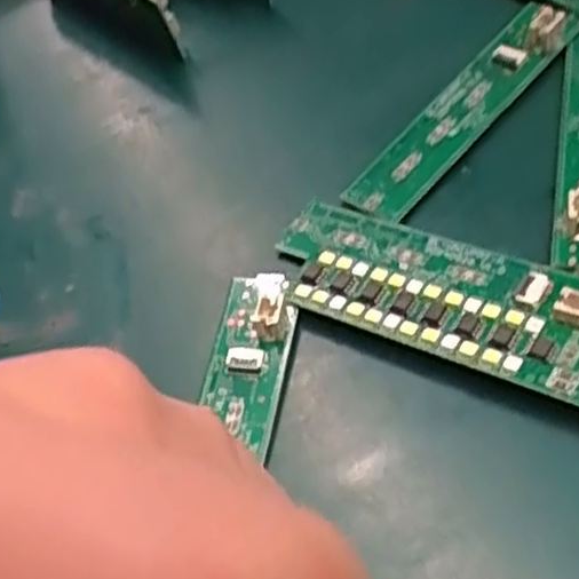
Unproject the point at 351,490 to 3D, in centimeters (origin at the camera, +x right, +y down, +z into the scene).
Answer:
(1.3, 4.0, 17.2)

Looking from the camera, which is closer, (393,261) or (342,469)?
(342,469)

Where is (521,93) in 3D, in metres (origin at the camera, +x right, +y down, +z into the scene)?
(0.059, -0.050, 0.235)

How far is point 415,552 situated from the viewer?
16.1 cm

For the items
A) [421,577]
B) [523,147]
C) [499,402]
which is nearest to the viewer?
[421,577]

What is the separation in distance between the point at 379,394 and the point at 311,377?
0.051ft

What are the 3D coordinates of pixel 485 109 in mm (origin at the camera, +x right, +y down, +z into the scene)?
(50, -45, 233)

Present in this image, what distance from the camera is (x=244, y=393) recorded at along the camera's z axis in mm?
186

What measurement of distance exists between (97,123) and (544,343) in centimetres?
14.6

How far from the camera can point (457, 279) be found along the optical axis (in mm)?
197

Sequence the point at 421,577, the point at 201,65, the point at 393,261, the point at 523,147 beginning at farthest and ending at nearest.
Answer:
the point at 201,65 > the point at 523,147 > the point at 393,261 > the point at 421,577

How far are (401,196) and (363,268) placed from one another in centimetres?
2.8

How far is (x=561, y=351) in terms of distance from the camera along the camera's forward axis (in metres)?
0.18

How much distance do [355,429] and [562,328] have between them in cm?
4.6

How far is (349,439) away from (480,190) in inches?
3.01

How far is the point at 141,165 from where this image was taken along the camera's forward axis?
0.803ft

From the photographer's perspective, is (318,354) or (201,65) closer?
(318,354)

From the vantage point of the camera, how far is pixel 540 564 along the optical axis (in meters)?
0.16

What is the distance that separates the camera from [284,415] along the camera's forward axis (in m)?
0.18

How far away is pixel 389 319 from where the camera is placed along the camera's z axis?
0.19 meters

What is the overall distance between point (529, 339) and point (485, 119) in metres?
0.07

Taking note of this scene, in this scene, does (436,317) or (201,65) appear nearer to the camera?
(436,317)

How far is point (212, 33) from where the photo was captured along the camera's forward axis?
0.921ft
